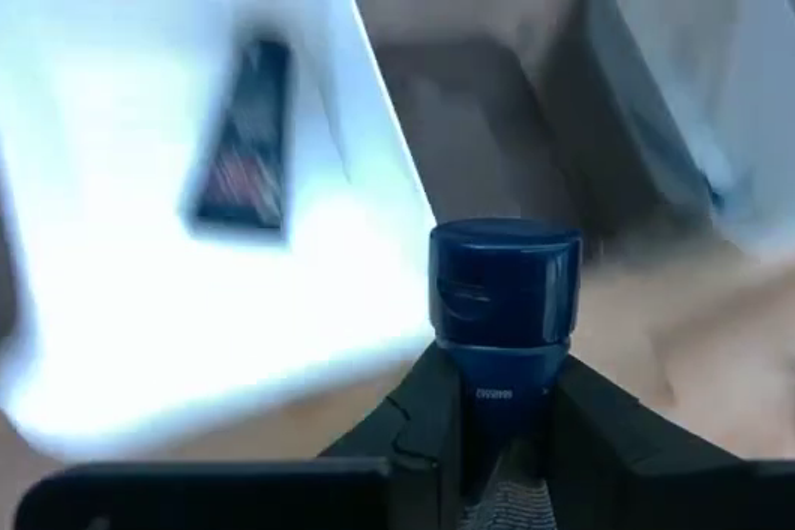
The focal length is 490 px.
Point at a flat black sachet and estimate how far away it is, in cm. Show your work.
Location: (246, 135)
Opposite edges: (237, 228), (265, 34)
Apparent size = sqrt((265 - 237)^2 + (228 - 34)^2) = 196 px
Actual size ≈ 10.1 cm
Depth = focal length * actual size / apparent size = 490 * 10.1 / 196 = 25.2 cm
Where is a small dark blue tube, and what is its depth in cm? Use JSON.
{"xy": [503, 286], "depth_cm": 7.9}
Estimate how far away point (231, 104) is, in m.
0.23
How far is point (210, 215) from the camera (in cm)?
22.9
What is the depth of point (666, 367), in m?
0.29
